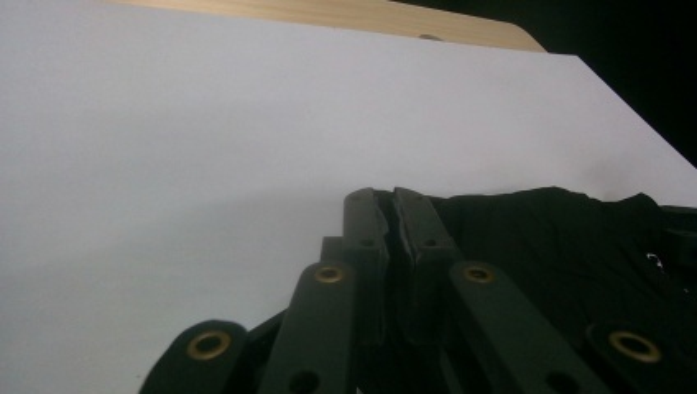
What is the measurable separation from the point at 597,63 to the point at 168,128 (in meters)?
0.657

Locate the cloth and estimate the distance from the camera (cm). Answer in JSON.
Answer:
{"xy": [561, 238], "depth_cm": 21.8}

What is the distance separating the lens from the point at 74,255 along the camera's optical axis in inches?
4.83

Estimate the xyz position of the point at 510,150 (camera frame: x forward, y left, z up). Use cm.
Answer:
(27.7, -12.6, 3.7)

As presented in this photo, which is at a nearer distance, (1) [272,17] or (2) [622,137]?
(1) [272,17]

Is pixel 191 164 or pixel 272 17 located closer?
pixel 191 164

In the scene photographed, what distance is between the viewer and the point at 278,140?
0.623 ft

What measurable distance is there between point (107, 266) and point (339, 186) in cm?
10.6

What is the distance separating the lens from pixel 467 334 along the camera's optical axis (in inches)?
2.41

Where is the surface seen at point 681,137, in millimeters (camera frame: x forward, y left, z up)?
(493, -463, 84)

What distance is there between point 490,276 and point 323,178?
0.414 ft

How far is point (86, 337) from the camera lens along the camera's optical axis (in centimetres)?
11.1

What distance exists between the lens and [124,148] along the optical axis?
0.153 metres

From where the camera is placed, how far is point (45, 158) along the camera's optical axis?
0.452 feet

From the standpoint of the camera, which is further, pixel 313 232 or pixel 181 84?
pixel 181 84

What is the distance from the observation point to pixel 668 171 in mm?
377

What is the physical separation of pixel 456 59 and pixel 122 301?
326mm

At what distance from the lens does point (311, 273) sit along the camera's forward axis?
7.2 centimetres
